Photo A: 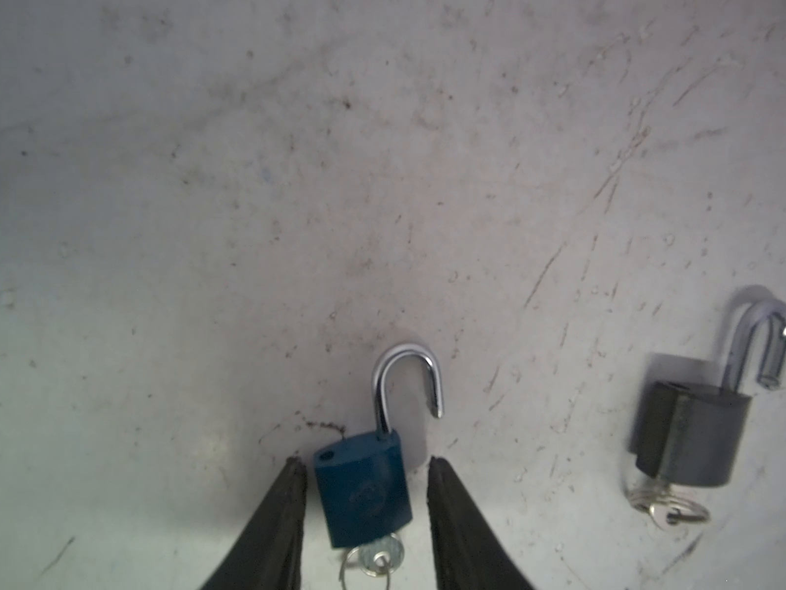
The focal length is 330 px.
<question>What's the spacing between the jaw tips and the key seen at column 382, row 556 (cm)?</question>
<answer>3 centimeters</answer>
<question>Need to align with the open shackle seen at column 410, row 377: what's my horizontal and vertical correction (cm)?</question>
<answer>Right 1 centimeter, up 2 centimeters</answer>
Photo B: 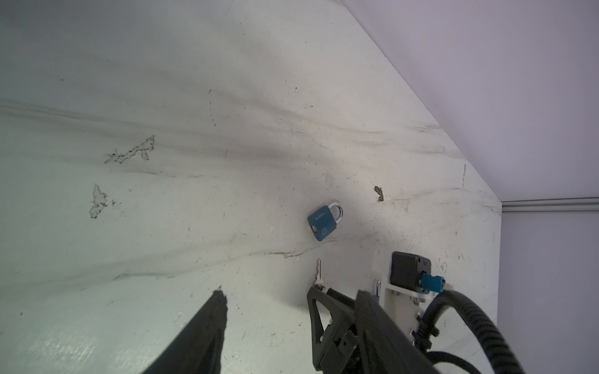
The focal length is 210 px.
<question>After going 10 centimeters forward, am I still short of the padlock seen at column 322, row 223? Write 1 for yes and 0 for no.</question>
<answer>1</answer>
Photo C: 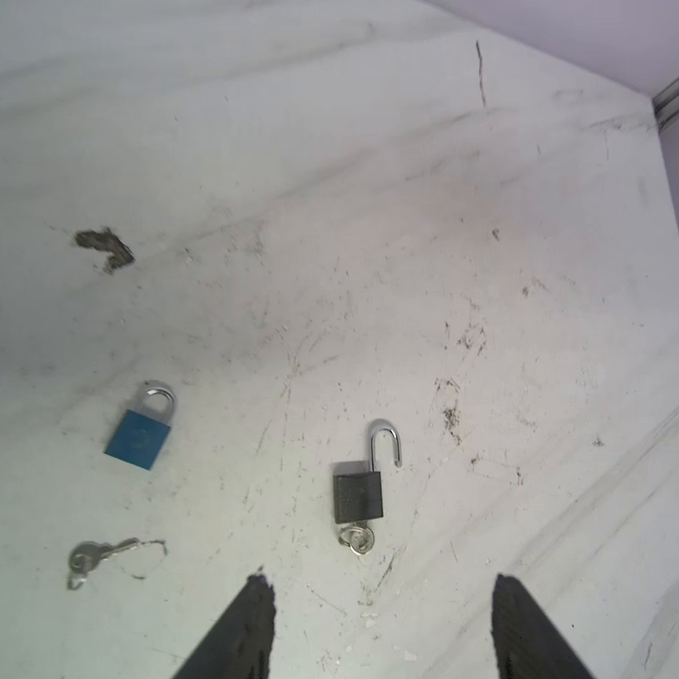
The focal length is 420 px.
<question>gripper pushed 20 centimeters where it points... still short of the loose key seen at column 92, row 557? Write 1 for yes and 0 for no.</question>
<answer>0</answer>
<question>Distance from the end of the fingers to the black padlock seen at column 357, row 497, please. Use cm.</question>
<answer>18 centimeters</answer>
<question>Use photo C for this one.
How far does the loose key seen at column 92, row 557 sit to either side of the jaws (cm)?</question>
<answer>Left 15 centimeters</answer>
